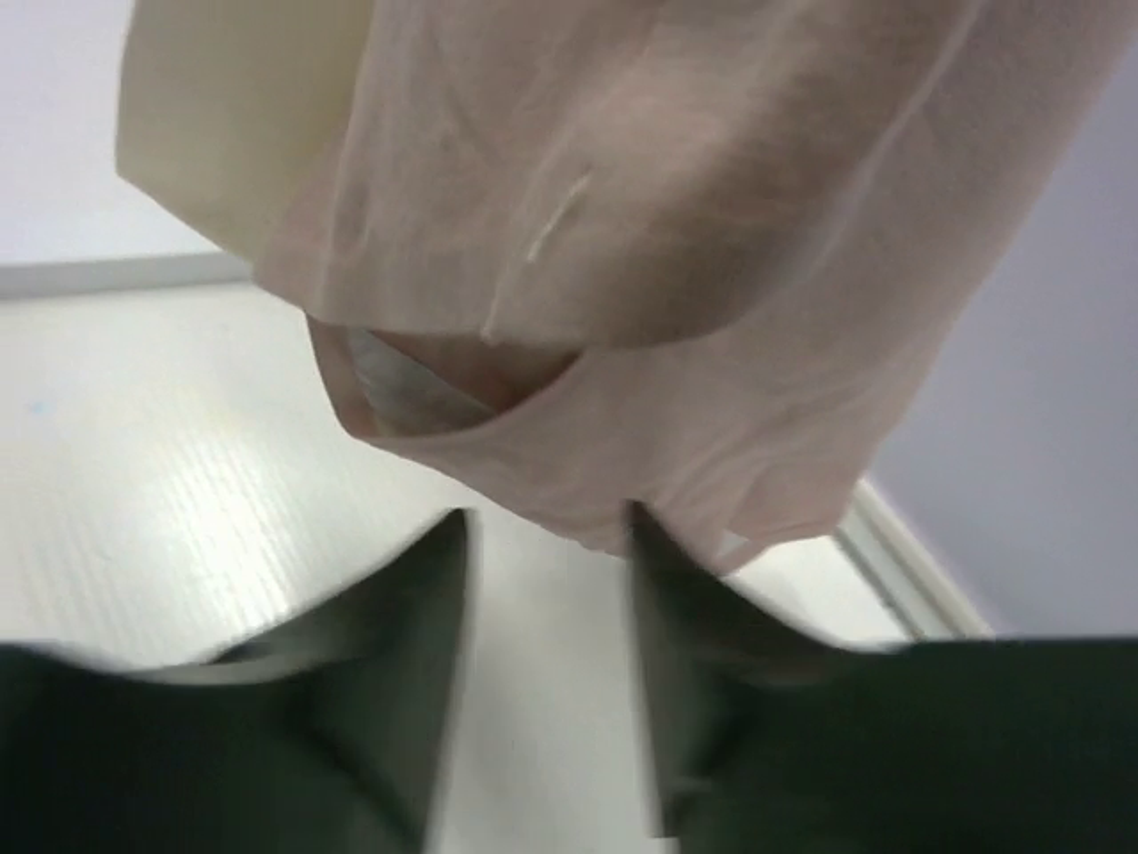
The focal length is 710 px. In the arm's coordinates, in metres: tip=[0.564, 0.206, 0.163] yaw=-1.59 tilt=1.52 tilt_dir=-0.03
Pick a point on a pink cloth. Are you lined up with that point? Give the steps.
Pink cloth: at (744, 203)
Going straight down, the gripper lands at: (466, 701)
Error right in the picture ≈ 0.011 m
Error up in the picture ≈ 0.010 m
Picture right, in the arm's axes = (cos(yaw), sin(yaw)) = (cos(-1.59), sin(-1.59)) = (-0.019, -1.000)
Picture up, in the arm's axes = (-sin(yaw), cos(yaw)) = (1.000, -0.019)
Move = error right × picture right + error up × picture up = 0.011 × (-0.019, -1.000) + 0.010 × (1.000, -0.019) = (0.010, -0.011) m
Target = tip + move = (0.564, 0.206) + (0.010, -0.011) = (0.574, 0.195) m
Length of the move = √(0.010² + (-0.011)²) = 0.015 m
Lined up (within 0.02 m)? 0.015 < 0.02, so yes
